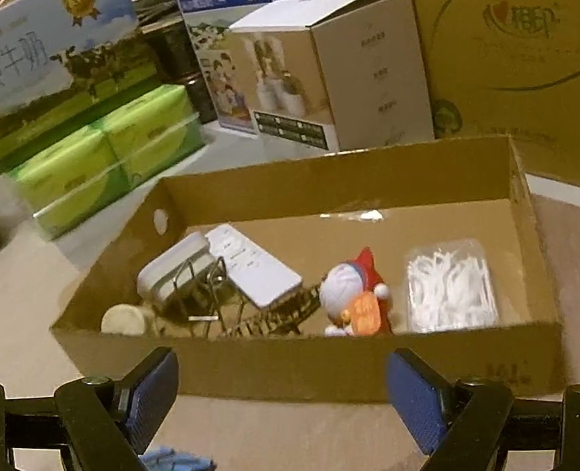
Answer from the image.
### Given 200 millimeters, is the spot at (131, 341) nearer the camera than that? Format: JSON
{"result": false}

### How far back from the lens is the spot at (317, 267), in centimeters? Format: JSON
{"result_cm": 42.5}

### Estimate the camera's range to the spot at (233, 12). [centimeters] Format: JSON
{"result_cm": 56.9}

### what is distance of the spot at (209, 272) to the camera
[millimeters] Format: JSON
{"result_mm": 398}

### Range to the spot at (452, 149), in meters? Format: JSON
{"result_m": 0.410}

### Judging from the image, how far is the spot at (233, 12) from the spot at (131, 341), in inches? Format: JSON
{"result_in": 16.8}

